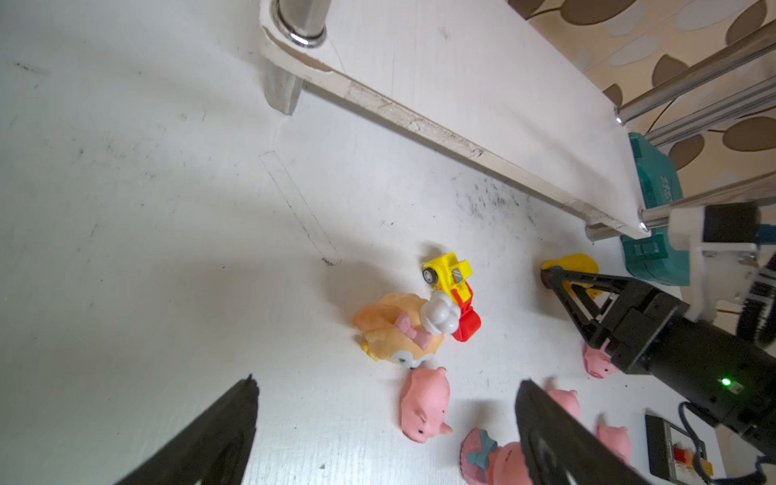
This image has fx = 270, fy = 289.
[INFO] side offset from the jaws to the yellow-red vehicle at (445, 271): Right: 0.049 metres.
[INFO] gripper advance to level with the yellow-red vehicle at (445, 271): 0.127 metres.
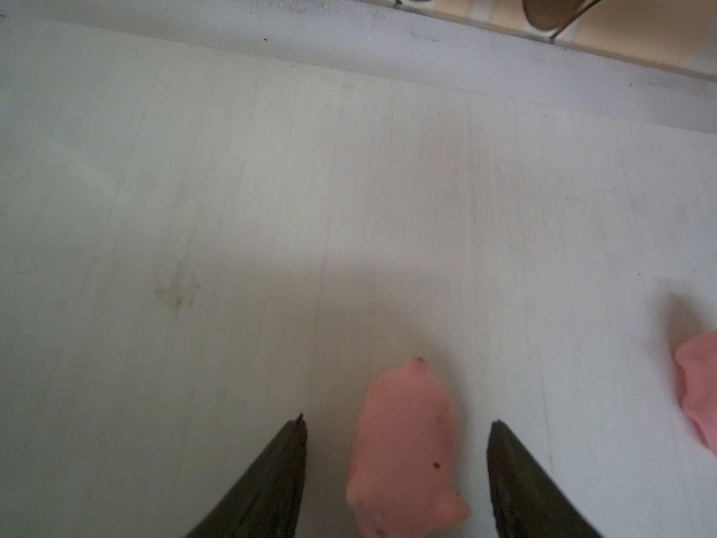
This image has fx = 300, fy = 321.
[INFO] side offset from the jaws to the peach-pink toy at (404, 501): Right: 0.002 metres.
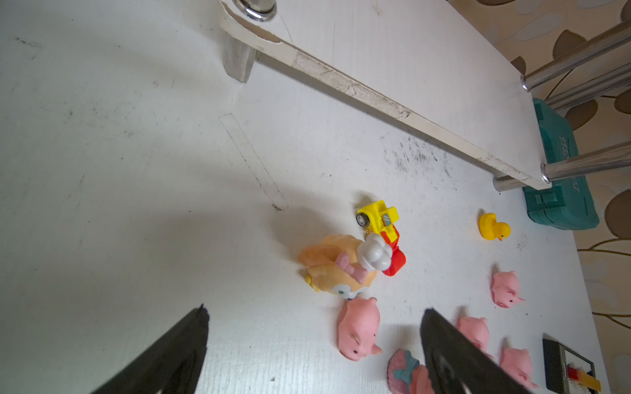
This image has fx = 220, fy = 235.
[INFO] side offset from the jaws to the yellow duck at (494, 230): Right: 0.267 metres.
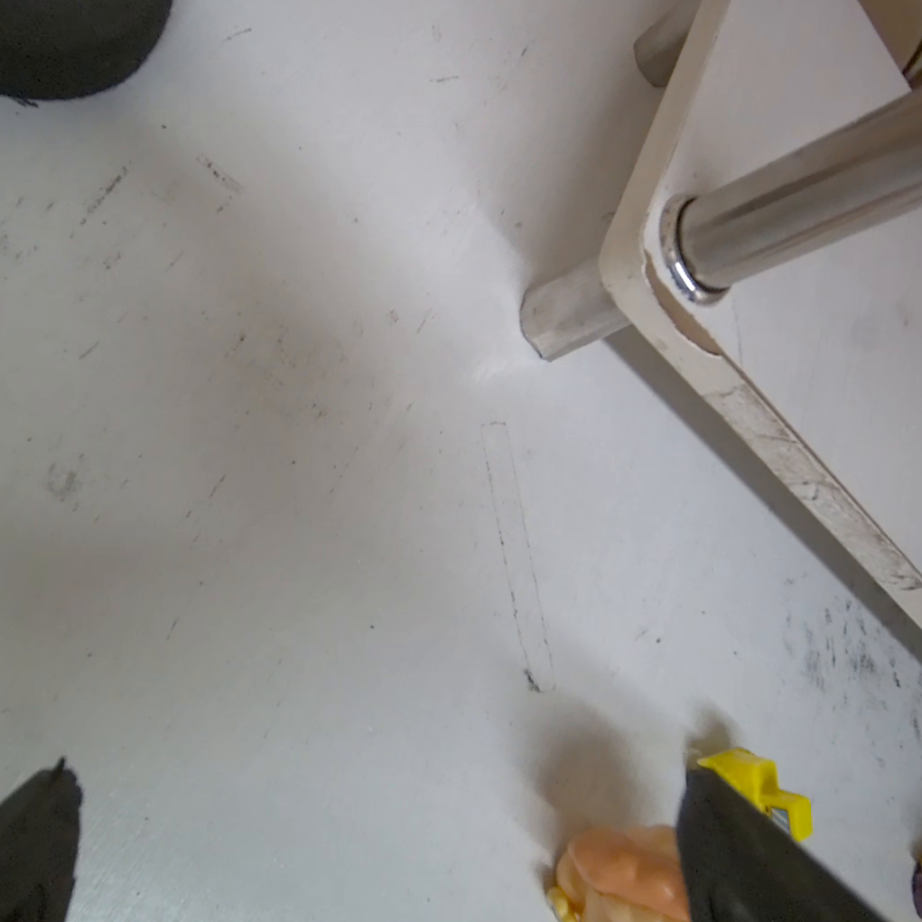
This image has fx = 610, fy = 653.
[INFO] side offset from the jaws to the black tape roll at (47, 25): Left: 0.080 metres.
